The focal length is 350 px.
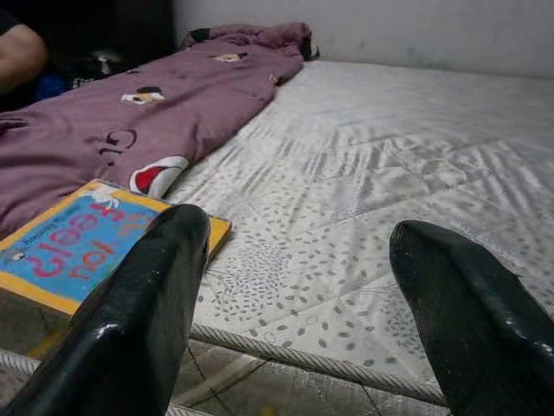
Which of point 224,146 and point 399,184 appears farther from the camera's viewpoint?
point 224,146

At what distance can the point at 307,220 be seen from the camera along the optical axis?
0.433 meters

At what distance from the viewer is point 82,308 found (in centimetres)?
6.1

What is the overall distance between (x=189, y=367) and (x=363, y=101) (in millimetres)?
787

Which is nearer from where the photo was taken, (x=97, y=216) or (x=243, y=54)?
(x=97, y=216)

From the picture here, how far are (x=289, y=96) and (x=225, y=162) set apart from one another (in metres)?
0.428

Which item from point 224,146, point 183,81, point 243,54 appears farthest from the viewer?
point 243,54

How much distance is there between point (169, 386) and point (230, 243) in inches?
12.60

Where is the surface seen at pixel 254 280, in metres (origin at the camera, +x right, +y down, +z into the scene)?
(-0.023, 0.070, 0.343)

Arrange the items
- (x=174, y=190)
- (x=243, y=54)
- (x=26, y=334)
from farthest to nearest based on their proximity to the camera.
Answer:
1. (x=243, y=54)
2. (x=174, y=190)
3. (x=26, y=334)

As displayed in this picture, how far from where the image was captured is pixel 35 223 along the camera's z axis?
1.197ft

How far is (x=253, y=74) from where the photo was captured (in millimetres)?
995

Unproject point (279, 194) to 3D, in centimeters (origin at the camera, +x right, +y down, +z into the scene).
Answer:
(0.1, -1.9, 48.6)

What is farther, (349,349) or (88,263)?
(88,263)

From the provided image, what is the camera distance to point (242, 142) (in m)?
0.649

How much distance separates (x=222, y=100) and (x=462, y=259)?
759mm

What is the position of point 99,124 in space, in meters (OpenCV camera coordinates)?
(-0.329, -0.154, 0.644)

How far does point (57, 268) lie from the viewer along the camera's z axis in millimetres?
324

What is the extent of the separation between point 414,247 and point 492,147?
0.690m

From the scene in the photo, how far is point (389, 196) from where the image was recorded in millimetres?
489

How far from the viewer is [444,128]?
29.27 inches

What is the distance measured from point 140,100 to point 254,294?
625 millimetres

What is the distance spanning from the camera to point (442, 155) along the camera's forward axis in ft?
2.030
